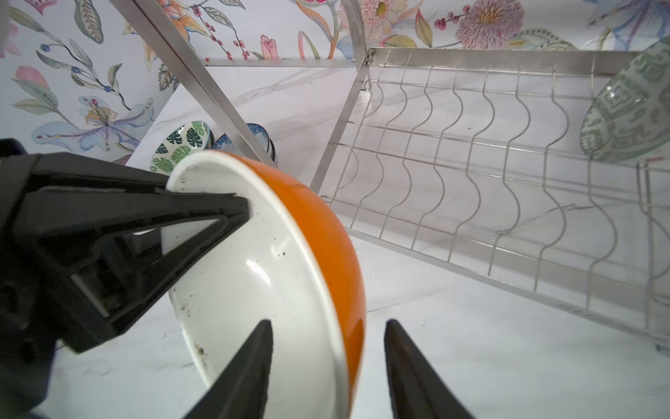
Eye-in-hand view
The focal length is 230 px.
Input: How far away from the viewer does point (206,162) sit (m)? A rough figure will do. Tell me briefly.
Output: It's 0.09m away.
Input: How far away from the viewer does point (499,21) sit (m)? A rough figure will do. Tell me briefly.
Output: It's 0.37m away.
Input: How far away from the viewer does point (64,97) sit (m)? A rough figure will do. Tell me briefly.
Output: It's 0.47m away.
Input: How far away from the viewer does point (165,255) sit (m)? A rough figure will do. Tell me briefly.
Output: It's 0.11m away.
